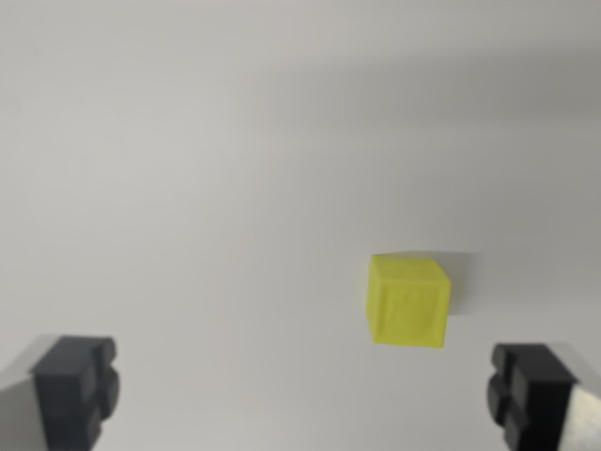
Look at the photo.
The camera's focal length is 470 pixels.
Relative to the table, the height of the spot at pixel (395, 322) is 49 millimetres.
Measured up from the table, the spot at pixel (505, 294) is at 0 millimetres.
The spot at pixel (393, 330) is 49 millimetres above the table.
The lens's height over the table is 380 millimetres.
